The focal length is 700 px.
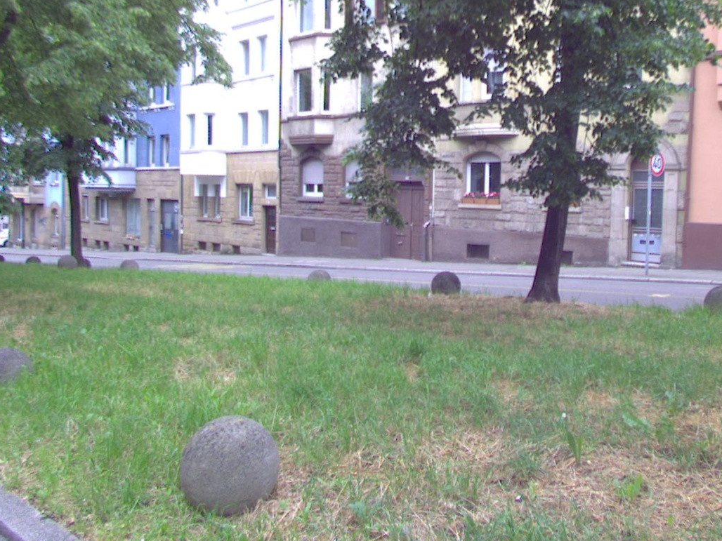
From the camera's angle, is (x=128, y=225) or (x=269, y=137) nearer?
(x=269, y=137)

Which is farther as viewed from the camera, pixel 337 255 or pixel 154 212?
pixel 154 212

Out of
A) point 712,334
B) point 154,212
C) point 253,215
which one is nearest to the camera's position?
point 712,334

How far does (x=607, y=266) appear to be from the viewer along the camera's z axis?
18913mm

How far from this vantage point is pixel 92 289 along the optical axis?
14121 millimetres

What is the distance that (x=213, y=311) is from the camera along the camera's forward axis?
359 inches

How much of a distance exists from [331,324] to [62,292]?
7680 mm

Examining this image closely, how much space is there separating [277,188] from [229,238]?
450cm

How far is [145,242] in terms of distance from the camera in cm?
4018

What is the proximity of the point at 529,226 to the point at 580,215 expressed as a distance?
1766mm

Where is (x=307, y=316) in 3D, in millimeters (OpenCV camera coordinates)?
(-648, 548, 9040)

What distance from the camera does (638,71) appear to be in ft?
22.9

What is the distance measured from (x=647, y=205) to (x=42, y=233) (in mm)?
45014

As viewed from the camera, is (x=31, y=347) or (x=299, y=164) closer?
(x=31, y=347)

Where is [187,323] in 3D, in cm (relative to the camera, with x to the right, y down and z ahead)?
(-200, 59, 849)

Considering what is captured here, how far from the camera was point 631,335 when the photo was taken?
21.0 ft

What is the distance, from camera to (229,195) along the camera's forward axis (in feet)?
110

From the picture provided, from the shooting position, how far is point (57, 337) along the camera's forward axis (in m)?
8.10

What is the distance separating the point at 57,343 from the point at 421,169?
4965 mm

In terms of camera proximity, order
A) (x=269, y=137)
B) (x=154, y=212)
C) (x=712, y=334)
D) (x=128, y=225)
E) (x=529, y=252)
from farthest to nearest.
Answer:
(x=128, y=225)
(x=154, y=212)
(x=269, y=137)
(x=529, y=252)
(x=712, y=334)

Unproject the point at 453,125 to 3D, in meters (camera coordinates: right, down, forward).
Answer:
(1.11, -1.69, 8.22)

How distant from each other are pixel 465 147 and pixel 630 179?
15.4 m

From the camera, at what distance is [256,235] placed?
32.0 meters
